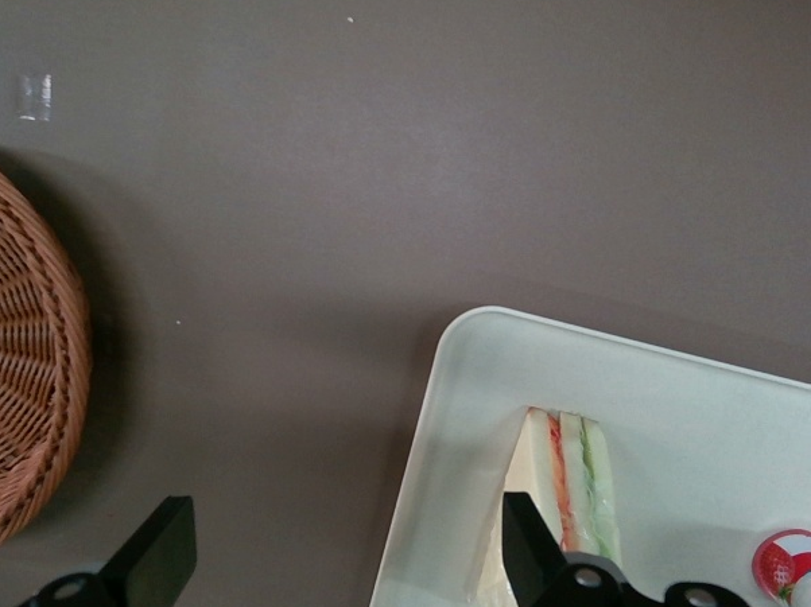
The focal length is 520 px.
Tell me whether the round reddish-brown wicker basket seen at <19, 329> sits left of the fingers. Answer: Yes.
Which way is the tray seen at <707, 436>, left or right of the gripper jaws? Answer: Right.
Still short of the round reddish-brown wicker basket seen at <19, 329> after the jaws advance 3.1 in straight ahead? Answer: Yes.
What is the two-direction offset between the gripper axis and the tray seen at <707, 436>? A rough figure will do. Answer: Right: 0.22 m, then down: 0.05 m.
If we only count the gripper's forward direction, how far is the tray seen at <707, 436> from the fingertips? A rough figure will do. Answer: 0.15 m.
